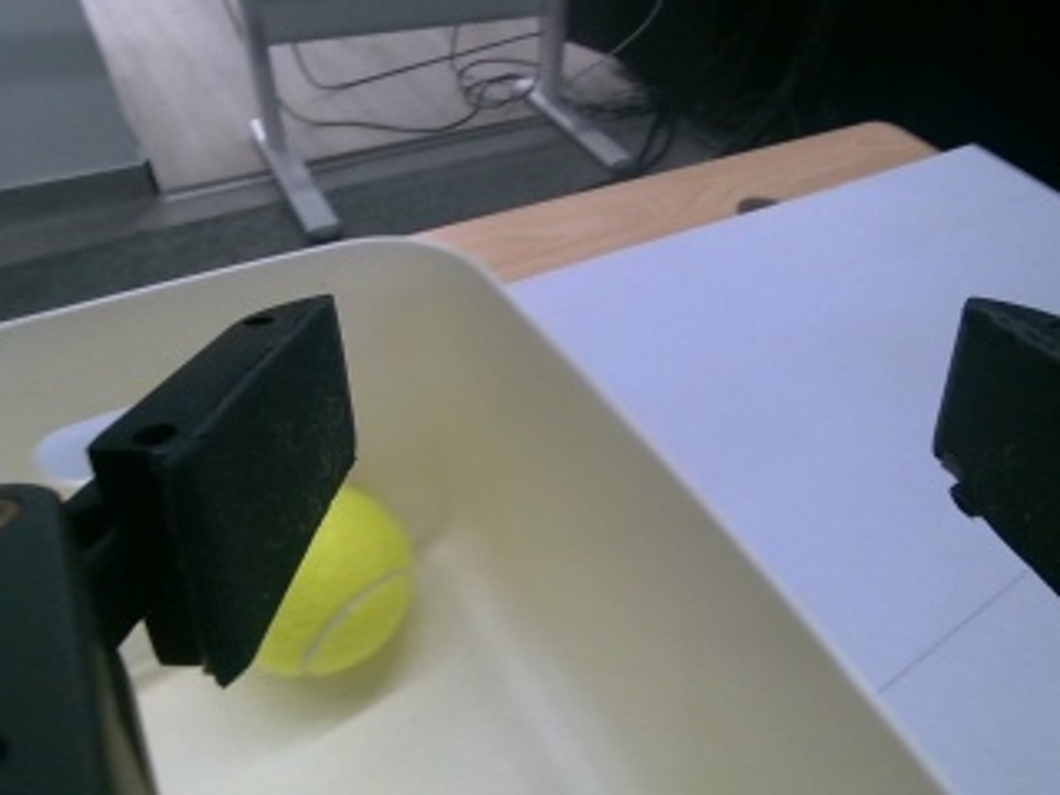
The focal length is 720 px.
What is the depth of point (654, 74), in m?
2.028
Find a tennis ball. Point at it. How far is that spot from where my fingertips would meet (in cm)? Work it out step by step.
Where the fingertips would meet: pixel (630, 366), depth ≈ 10.8 cm
Tennis ball: pixel (349, 597), depth ≈ 24.2 cm
Forward = object depth − fingertip depth = 24.2 − 10.8 = 13.4 cm
Right of the fingertips ≈ -8.9 cm
Down from the fingertips ≈ 7.2 cm
Total distance = √(forward² + right² + down²) = √(13.4² + (-8.9)² + 7.2²) = 17.6 cm
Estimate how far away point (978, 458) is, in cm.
9.1
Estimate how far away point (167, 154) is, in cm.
170.9
